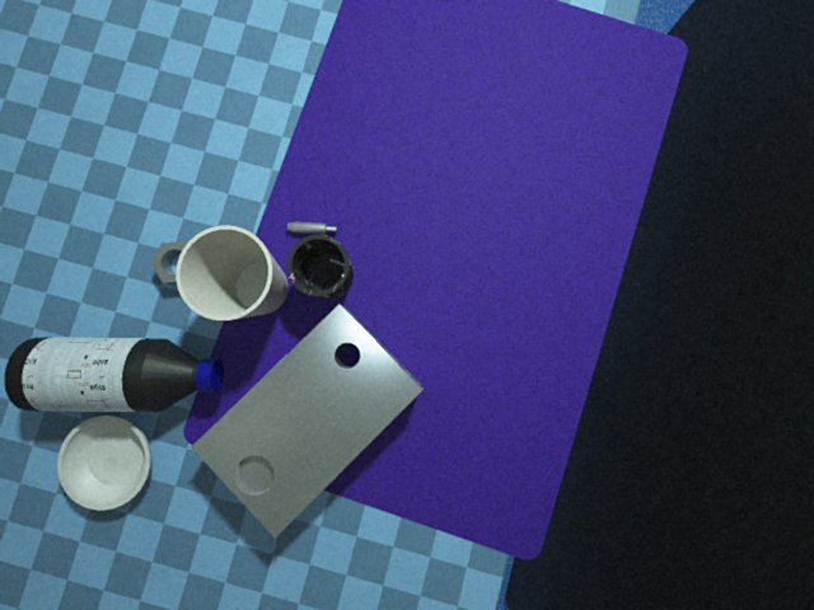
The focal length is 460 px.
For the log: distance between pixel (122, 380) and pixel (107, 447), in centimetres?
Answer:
10
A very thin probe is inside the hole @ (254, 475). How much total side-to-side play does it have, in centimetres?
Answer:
3
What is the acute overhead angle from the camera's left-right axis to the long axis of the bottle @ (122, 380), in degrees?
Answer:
1
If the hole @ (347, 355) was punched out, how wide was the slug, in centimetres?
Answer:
2
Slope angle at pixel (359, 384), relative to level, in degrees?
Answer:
0
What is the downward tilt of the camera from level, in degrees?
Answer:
85
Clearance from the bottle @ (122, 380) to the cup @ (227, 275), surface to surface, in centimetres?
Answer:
4
